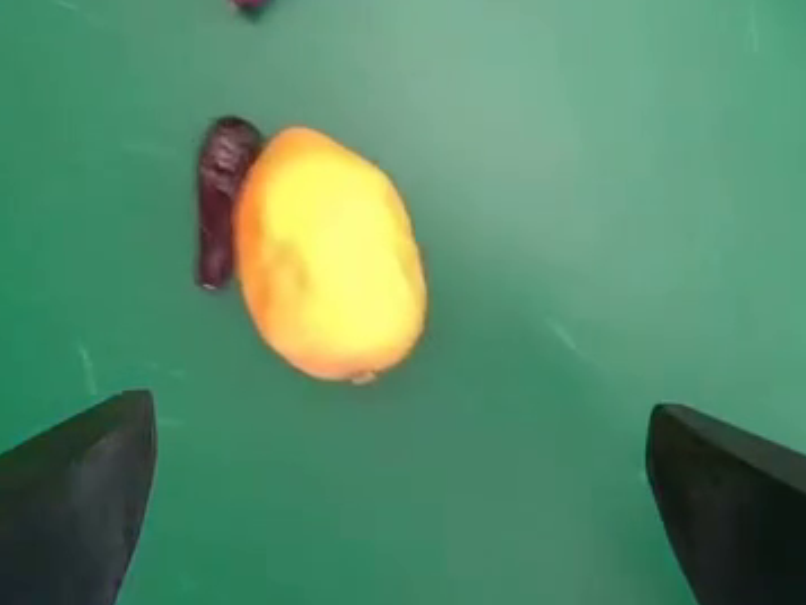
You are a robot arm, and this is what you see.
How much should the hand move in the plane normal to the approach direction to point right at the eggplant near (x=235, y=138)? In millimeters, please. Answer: left 46 and up 21
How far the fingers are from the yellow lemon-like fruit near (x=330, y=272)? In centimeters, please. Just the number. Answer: 9.9
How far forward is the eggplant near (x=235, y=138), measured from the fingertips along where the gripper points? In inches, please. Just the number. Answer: 5.9
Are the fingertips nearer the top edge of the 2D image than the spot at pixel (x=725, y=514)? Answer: yes
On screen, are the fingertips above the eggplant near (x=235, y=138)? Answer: no
